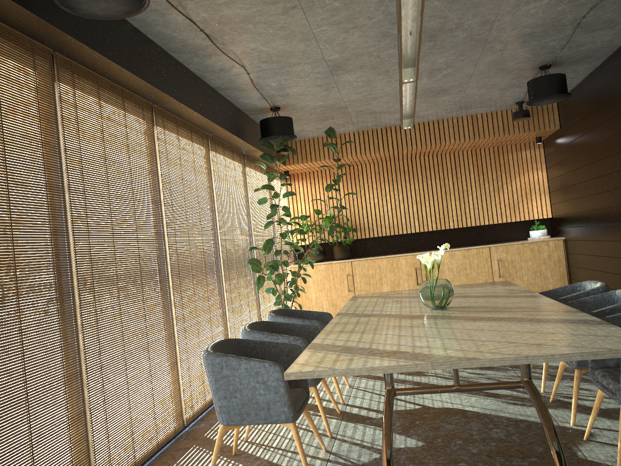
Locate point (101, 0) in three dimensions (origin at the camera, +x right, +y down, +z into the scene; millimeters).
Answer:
(-1149, -1279, 2957)

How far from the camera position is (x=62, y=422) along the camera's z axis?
10.9 ft

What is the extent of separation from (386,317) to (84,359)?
2.29 meters

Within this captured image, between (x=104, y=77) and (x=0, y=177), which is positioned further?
(x=104, y=77)

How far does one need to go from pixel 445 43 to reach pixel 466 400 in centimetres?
353

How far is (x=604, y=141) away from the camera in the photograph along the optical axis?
702 centimetres

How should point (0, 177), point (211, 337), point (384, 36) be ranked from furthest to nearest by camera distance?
point (211, 337), point (384, 36), point (0, 177)

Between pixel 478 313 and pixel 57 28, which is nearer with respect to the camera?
pixel 57 28

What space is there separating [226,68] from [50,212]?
277cm

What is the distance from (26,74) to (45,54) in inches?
11.3

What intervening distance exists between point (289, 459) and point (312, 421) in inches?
12.8

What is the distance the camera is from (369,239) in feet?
35.0

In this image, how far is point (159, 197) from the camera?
5000mm

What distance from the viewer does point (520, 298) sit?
4660mm

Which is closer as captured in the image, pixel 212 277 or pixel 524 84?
pixel 212 277

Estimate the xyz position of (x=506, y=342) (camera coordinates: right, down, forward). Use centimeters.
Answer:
(107, 60, 293)

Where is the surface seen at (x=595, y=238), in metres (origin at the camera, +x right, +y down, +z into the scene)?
(4.12, 0.07, 7.78)

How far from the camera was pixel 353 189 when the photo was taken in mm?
10509

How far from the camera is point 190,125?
597 centimetres

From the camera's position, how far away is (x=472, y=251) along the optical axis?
9534 millimetres

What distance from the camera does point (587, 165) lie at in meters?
7.76

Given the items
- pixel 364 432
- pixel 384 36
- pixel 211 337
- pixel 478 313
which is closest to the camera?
pixel 478 313

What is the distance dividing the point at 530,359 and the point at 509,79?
5.51 metres
